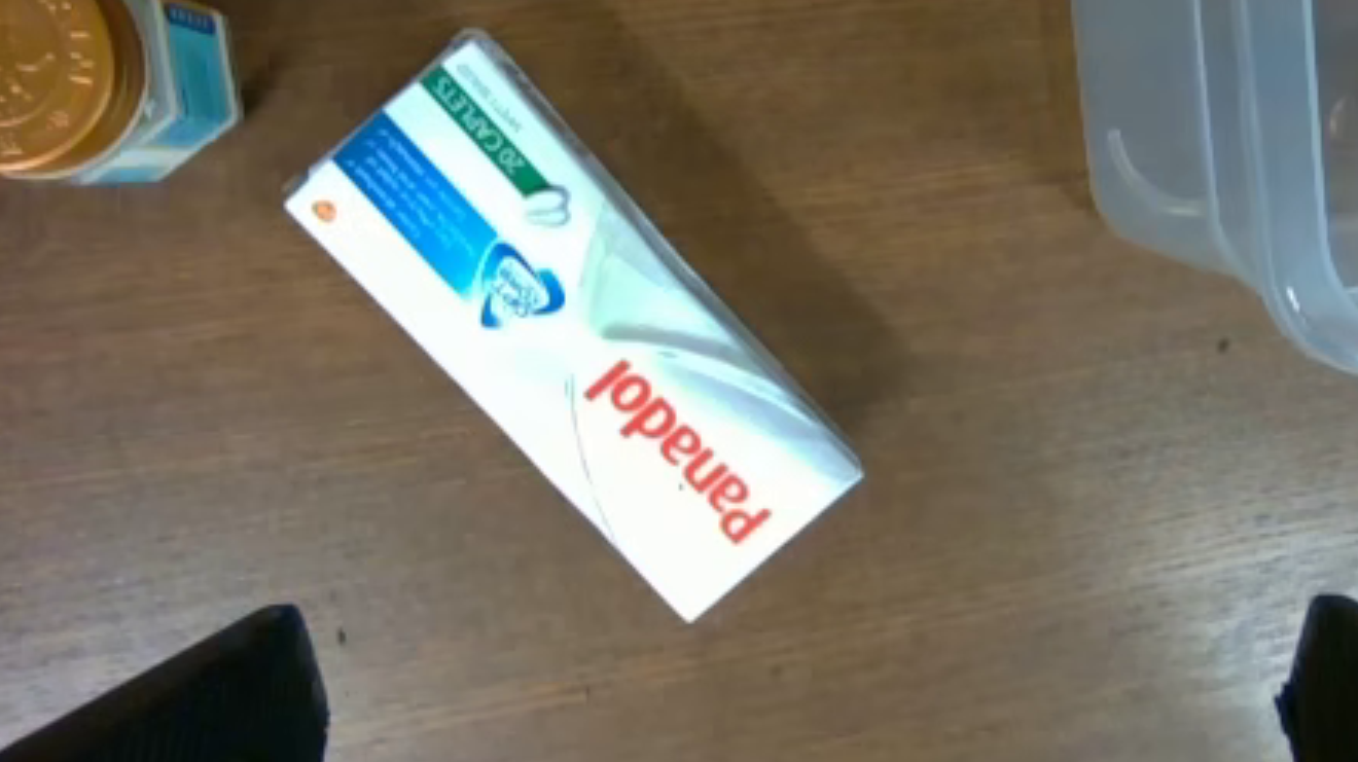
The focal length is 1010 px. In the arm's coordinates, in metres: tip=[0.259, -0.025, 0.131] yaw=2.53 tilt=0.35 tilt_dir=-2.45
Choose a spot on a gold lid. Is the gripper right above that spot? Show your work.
Gold lid: at (4, 72)
Going straight down, the gripper lands at: (759, 398)
Gap right in the picture ≈ -0.126 m
Gap up in the picture ≈ 0.063 m
Picture right, in the arm's axes = (cos(yaw), sin(yaw)) = (cos(2.53), sin(2.53)) = (-0.819, 0.574)
Picture up, in the arm's axes = (-sin(yaw), cos(yaw)) = (-0.574, -0.819)
Move = gap right × picture right + gap up × picture up = -0.126 × (-0.819, 0.574) + 0.063 × (-0.574, -0.819) = (0.067, -0.124) m
Target = tip + move = (0.259, -0.025) + (0.067, -0.124) = (0.326, -0.149) m
Distance to move = √(0.067² + (-0.124)²) = 0.141 m
Lined up (within 0.02 m)? 0.141 ≥ 0.02, so no
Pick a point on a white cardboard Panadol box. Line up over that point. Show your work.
White cardboard Panadol box: at (464, 208)
Going straight down, the gripper lands at: (759, 398)
Gap right in the picture ≈ -0.058 m
Gap up in the picture ≈ 0.040 m
Picture right, in the arm's axes = (cos(yaw), sin(yaw)) = (cos(2.53), sin(2.53)) = (-0.819, 0.574)
Picture up, in the arm's axes = (-sin(yaw), cos(yaw)) = (-0.574, -0.819)
Move = gap right × picture right + gap up × picture up = -0.058 × (-0.819, 0.574) + 0.040 × (-0.574, -0.819) = (0.025, -0.066) m
Target = tip + move = (0.259, -0.025) + (0.025, -0.066) = (0.284, -0.091) m
Distance to move = √(0.025² + (-0.066)²) = 0.071 m
Lined up before moving (within 0.02 m)? 0.071 ≥ 0.02, so no
